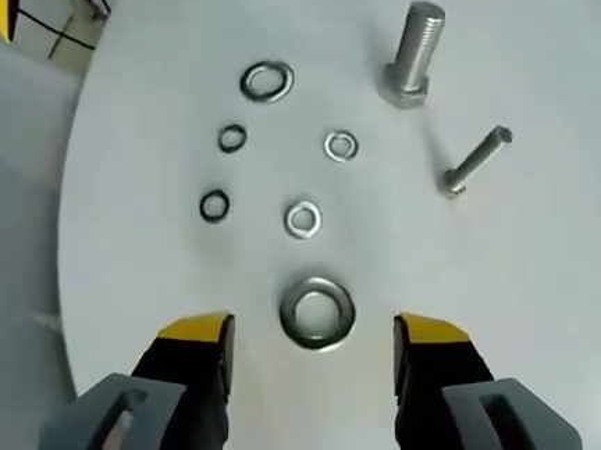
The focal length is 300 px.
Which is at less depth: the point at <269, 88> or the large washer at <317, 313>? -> The large washer at <317, 313>
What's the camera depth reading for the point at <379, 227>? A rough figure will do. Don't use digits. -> Six inches
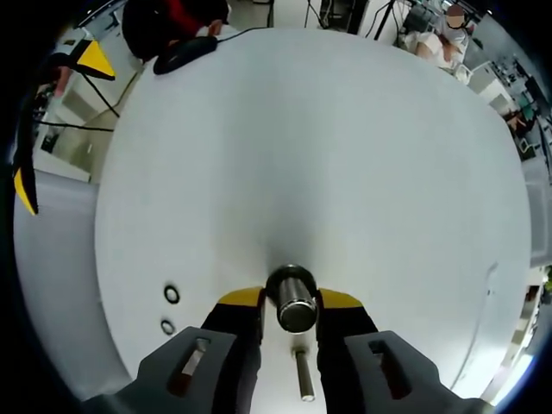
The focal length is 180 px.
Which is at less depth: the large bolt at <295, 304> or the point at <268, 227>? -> The large bolt at <295, 304>
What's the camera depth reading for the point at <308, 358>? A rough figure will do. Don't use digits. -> Five inches
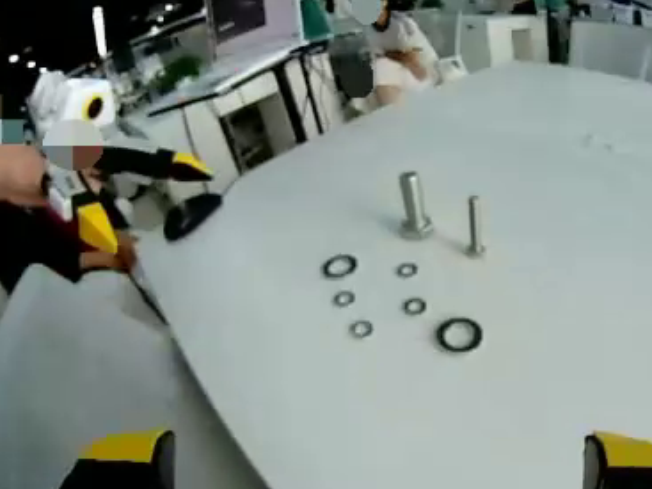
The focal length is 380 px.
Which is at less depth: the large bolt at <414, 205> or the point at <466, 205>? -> The large bolt at <414, 205>
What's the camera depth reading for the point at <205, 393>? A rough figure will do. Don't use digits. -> Eleven inches
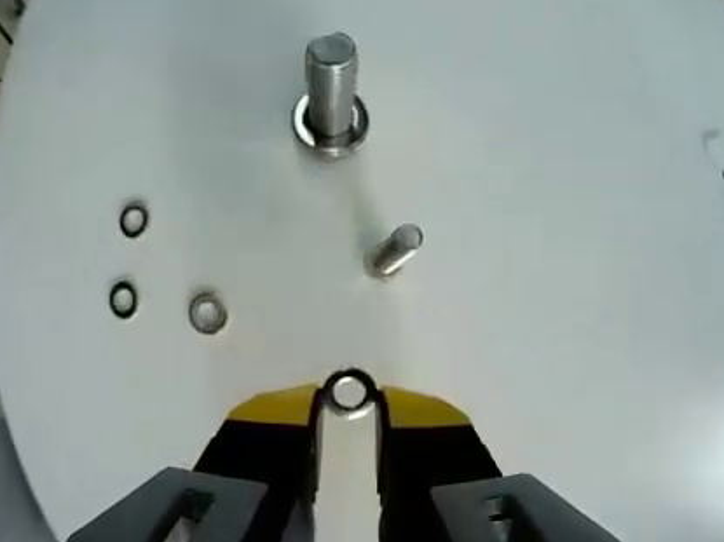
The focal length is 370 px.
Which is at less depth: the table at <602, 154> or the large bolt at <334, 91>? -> The large bolt
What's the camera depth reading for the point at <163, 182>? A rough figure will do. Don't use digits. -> Seven inches
